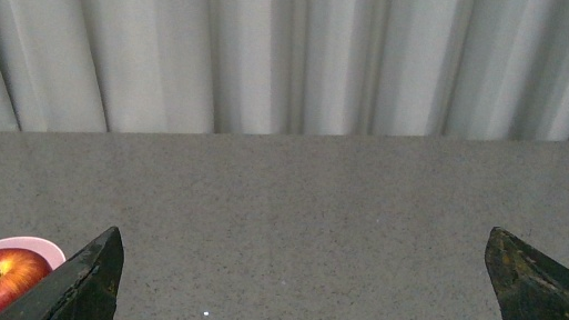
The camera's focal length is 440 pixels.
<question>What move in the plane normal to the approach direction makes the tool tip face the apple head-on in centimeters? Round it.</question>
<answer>left 22; down 20</answer>
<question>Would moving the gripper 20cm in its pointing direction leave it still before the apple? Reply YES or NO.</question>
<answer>NO</answer>
